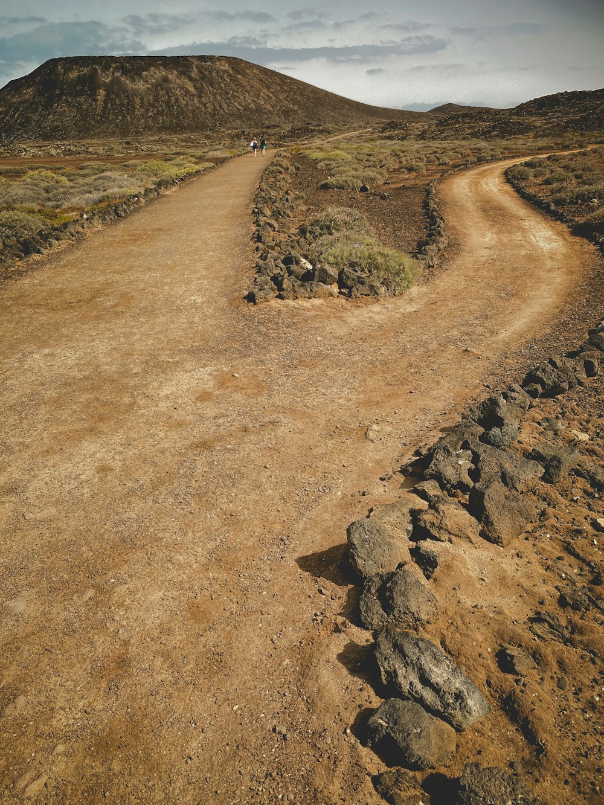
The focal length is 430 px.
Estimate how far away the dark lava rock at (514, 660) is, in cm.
370.5
